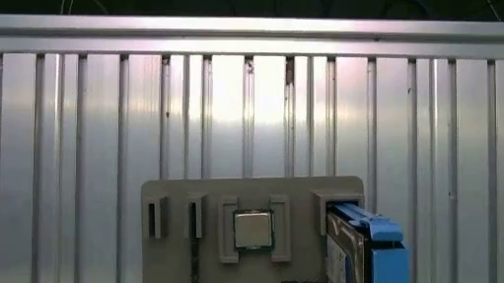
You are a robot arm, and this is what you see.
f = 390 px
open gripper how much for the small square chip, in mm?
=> 34 millimetres or so.
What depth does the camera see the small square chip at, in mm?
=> About 352 millimetres from the camera.
